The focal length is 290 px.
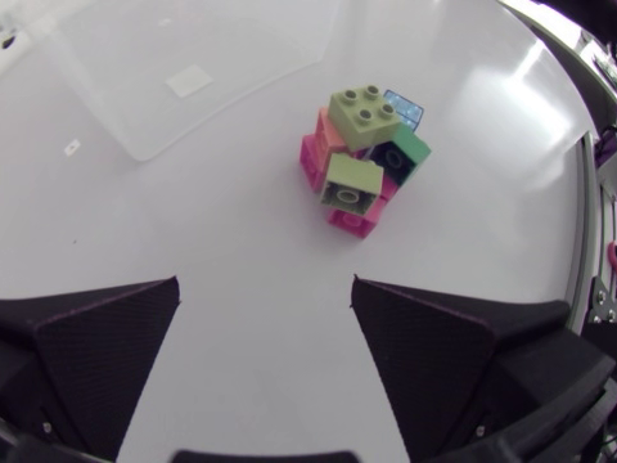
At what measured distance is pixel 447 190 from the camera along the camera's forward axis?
0.24m

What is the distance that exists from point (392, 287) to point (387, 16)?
437 mm

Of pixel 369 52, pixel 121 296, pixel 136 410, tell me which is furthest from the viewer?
pixel 369 52

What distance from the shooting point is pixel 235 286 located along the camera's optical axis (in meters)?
0.19

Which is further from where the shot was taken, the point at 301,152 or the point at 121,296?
the point at 301,152

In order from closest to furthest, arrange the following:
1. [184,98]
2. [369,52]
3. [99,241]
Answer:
[99,241], [184,98], [369,52]

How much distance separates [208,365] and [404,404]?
0.474 feet

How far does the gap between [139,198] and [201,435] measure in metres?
0.19

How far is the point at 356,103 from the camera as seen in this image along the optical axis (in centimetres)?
15.5

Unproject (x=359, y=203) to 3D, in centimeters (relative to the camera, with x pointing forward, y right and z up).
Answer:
(18.3, 3.3, 1.7)

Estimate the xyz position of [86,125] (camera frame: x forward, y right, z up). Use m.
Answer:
(0.223, -0.228, 0.109)

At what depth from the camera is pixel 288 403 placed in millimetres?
171

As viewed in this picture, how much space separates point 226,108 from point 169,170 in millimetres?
80

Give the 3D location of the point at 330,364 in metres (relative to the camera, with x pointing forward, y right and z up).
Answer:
(0.183, 0.018, -0.090)

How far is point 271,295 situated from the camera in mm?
194

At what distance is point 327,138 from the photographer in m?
0.17

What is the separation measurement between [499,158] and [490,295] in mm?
151

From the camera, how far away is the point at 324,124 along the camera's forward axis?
170 millimetres

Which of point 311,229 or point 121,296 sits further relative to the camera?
point 311,229

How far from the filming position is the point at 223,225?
8.13 inches

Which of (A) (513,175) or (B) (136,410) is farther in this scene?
(A) (513,175)

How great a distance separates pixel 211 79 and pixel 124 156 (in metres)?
0.12

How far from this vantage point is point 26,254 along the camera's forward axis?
17.2cm
